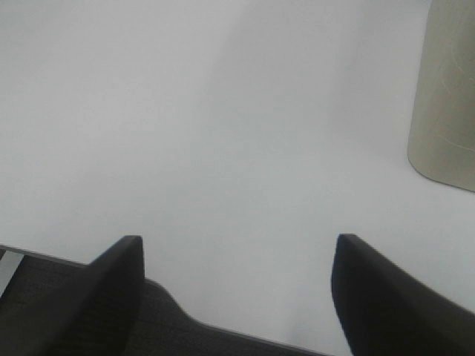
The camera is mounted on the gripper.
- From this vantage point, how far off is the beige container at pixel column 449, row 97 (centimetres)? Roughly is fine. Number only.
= 29
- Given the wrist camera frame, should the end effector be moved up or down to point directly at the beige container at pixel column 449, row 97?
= up
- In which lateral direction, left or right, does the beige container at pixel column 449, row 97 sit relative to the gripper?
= right
